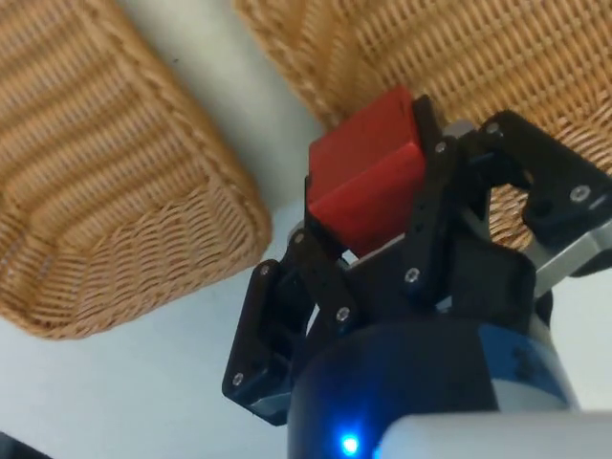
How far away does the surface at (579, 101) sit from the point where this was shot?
34.3 centimeters
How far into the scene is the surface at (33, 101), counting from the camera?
33.6 centimeters
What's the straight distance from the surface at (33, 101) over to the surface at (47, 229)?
9.8 centimeters
